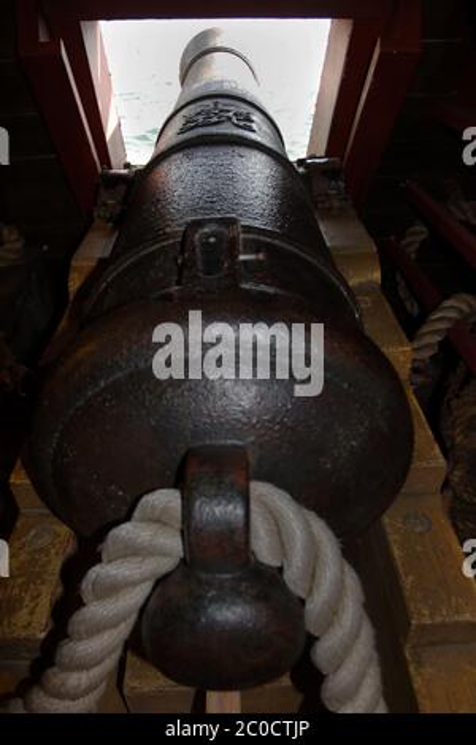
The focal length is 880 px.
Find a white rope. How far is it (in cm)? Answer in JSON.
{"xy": [165, 552], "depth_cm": 105.7}
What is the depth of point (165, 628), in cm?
104.6
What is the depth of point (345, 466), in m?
1.184
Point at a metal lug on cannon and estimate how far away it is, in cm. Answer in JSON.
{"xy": [221, 588], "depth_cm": 103.3}
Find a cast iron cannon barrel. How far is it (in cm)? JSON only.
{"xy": [235, 414], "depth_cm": 113.5}
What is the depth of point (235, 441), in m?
1.137
